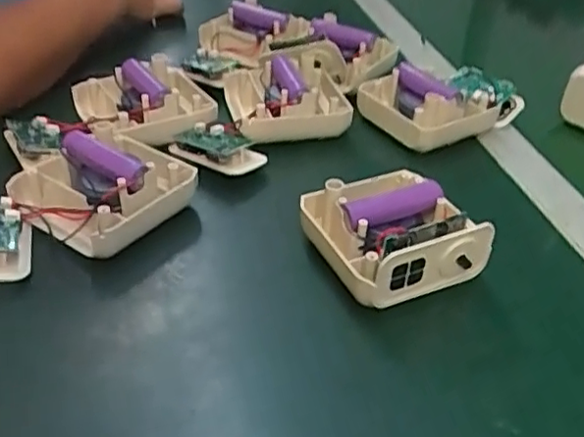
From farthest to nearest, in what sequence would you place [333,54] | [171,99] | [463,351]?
[333,54]
[171,99]
[463,351]

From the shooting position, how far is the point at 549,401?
1.058 feet

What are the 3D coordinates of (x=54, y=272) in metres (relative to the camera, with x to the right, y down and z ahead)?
(-0.144, 0.033, 0.384)

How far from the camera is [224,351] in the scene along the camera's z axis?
1.148ft

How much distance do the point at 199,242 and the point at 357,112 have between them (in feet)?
0.756

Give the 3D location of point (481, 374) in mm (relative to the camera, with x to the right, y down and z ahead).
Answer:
(100, 82, 334)

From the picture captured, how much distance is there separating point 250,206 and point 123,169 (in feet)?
0.325

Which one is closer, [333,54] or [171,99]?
[171,99]

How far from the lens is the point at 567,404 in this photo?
0.322 m

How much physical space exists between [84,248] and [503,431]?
10.24 inches

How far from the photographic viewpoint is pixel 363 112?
0.571m

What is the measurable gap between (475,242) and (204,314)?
0.163 metres

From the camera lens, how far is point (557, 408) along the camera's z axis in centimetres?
32.0

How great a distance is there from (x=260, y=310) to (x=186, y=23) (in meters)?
0.567

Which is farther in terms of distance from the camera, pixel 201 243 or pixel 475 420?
pixel 201 243

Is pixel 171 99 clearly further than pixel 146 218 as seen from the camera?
Yes

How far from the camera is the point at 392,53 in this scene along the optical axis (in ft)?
2.158

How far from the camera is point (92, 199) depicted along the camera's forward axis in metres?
0.409

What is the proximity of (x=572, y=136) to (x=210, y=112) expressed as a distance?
34.9 centimetres

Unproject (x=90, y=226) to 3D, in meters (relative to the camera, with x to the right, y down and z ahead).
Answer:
(-0.124, 0.005, 0.392)

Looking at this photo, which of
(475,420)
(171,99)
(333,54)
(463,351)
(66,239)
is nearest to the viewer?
(475,420)

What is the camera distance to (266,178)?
0.490 m

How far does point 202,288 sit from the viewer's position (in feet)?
1.270
